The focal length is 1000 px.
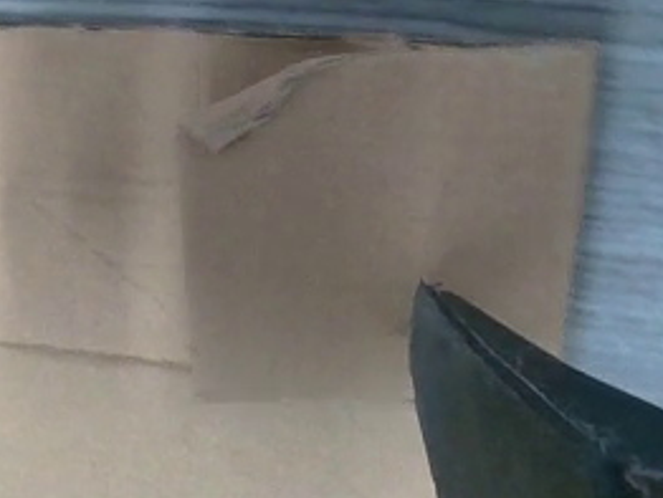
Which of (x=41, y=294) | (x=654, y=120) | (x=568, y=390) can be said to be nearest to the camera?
(x=568, y=390)

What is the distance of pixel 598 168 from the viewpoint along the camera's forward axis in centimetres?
15.0

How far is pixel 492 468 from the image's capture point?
0.12 meters

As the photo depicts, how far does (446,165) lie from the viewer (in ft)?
0.50

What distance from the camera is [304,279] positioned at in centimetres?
16.4

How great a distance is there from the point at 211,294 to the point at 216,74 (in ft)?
0.12

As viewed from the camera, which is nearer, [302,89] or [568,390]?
[568,390]

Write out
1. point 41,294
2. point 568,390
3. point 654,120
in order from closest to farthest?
point 568,390
point 654,120
point 41,294

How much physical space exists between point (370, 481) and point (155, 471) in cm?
3.9

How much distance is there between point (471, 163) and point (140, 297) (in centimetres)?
6.0

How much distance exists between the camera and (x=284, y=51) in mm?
150

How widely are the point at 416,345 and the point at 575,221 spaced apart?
30 mm

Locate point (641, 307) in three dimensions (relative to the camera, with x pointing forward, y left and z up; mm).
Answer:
(158, -46, -8)

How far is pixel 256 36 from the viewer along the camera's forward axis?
149 mm

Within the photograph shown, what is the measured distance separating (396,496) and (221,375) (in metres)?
0.04

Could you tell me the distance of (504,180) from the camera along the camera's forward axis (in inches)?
6.02

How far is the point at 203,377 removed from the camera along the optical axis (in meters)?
0.17

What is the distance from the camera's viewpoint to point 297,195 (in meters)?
0.16

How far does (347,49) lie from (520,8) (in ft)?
0.08

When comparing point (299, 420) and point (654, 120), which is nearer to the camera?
point (654, 120)

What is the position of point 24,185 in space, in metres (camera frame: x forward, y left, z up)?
(0.165, 0.052, 0.011)

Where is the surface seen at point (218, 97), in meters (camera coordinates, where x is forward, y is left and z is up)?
(0.154, 0.018, 0.024)

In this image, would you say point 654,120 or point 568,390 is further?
point 654,120
